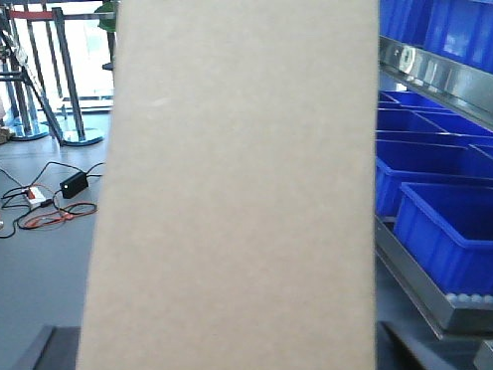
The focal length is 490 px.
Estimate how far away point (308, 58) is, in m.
0.086
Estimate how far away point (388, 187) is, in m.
1.581
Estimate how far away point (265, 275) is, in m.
0.078
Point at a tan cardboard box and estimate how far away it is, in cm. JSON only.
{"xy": [236, 250], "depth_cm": 7.9}
